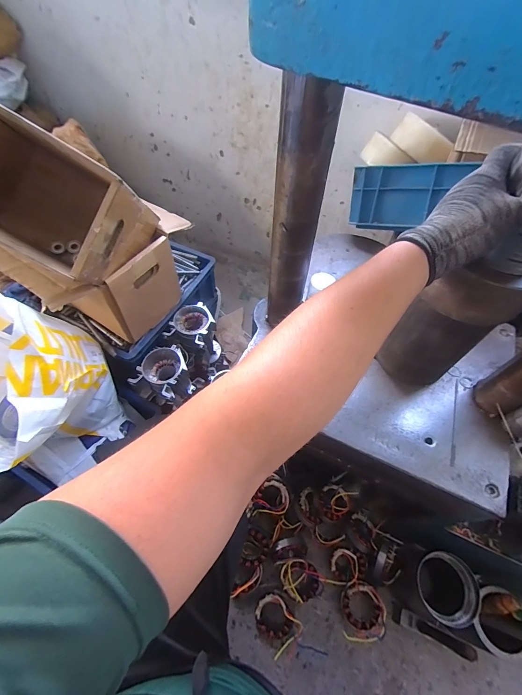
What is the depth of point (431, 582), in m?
0.624
